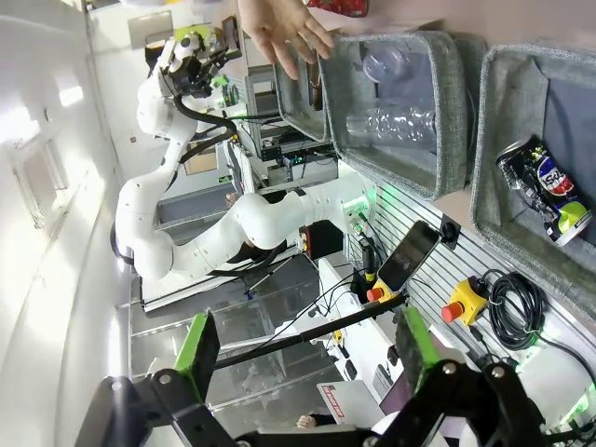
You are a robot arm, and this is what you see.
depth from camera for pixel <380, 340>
Looks like 0.967 meters.
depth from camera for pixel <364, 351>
Looks like 1.102 meters.
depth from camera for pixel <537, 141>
Looks like 0.300 meters.
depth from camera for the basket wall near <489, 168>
Looks like 0.336 meters.
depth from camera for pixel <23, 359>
Looks like 1.404 meters.
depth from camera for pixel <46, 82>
Looks like 2.543 meters.
